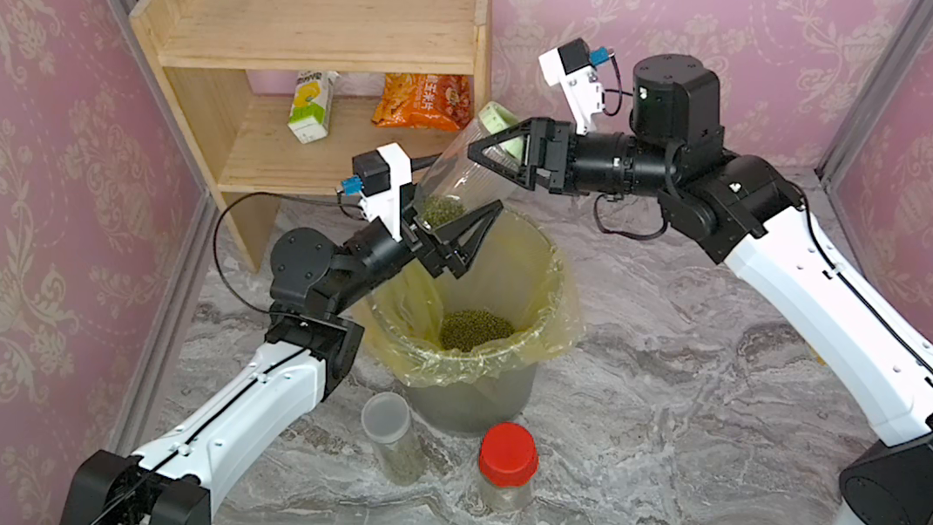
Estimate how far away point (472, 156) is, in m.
0.621
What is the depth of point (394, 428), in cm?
73.5
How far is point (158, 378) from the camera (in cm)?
98.9
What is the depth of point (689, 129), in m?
0.521
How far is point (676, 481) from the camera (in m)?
0.867
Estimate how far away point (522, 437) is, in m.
0.776
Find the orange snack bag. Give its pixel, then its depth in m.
(404, 100), 0.972 m
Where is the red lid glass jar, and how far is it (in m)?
(509, 454), 0.761 m
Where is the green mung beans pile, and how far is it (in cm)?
(460, 330), 97.2 cm
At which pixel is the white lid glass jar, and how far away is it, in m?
(386, 417), 0.742 m
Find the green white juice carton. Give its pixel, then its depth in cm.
(313, 92), 97.1 cm
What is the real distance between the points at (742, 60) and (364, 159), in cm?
75.5
